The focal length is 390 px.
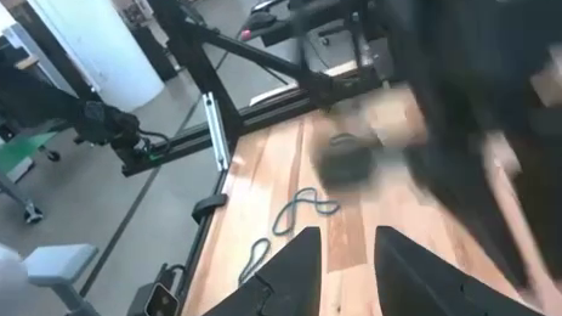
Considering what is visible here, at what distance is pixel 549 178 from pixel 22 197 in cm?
377.4

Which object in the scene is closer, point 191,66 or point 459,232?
point 459,232

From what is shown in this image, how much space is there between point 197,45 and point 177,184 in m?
2.046

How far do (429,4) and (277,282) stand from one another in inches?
6.30

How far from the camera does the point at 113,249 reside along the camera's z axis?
7.681 feet

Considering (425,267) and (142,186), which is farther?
(142,186)

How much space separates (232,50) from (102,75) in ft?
11.883

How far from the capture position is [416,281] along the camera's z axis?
7.2 cm

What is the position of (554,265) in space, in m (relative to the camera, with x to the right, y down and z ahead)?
(0.138, 0.054, 0.186)

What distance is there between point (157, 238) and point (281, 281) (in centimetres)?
230.1

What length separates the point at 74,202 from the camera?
316.9cm

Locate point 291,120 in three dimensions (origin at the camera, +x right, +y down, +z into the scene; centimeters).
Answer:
(2.3, -7.1, 76.8)

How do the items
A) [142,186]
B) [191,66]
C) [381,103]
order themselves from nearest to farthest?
[381,103] < [191,66] < [142,186]

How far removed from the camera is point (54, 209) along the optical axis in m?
3.232

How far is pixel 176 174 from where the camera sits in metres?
2.798

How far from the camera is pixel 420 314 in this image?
2.78 inches

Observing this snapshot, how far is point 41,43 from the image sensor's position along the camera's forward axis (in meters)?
3.812

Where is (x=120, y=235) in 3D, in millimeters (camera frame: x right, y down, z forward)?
(-965, 470, 2448)

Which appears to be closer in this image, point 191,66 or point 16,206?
point 191,66

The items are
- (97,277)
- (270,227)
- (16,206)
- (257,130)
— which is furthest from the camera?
(16,206)

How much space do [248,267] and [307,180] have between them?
162mm

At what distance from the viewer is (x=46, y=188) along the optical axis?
3710 millimetres

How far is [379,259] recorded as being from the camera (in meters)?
0.097
